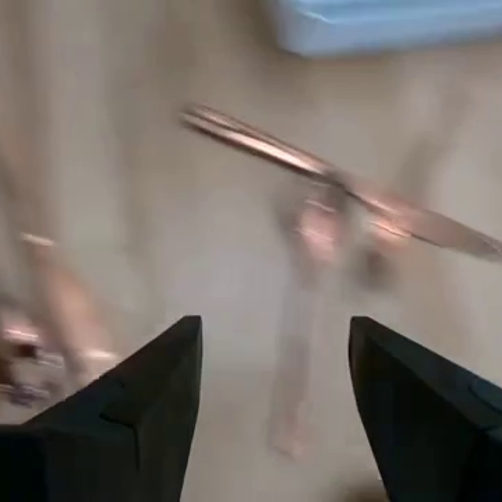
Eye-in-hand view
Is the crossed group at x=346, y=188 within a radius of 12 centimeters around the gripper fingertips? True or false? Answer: false
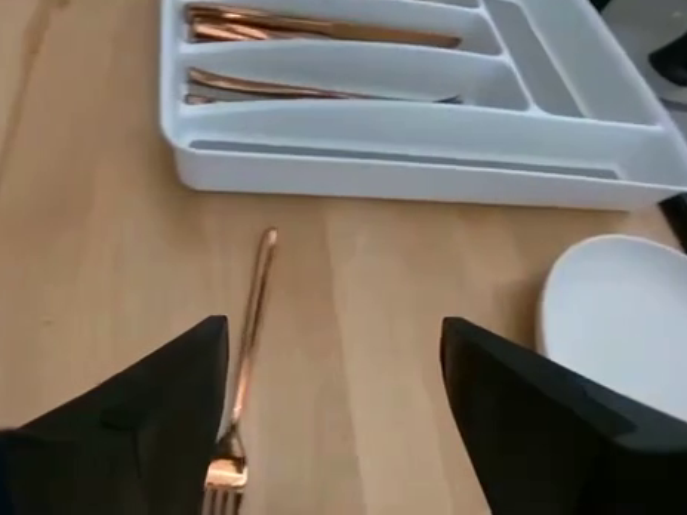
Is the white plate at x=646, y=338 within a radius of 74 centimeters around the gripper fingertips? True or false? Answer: true
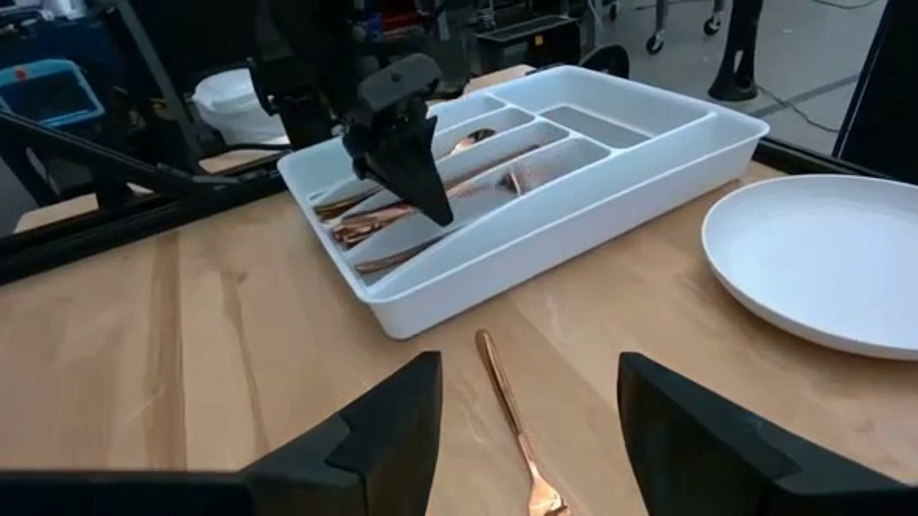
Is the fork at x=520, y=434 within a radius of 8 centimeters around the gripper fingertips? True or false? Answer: false
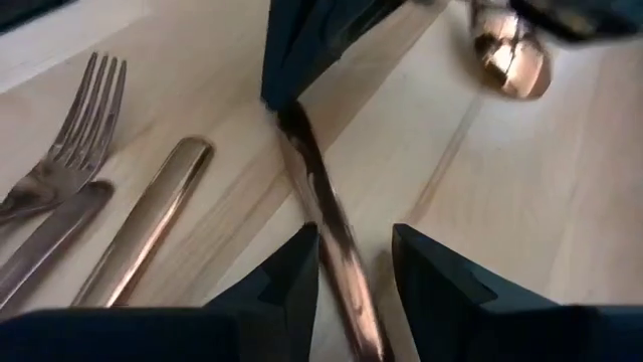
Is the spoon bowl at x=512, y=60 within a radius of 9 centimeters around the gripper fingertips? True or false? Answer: false
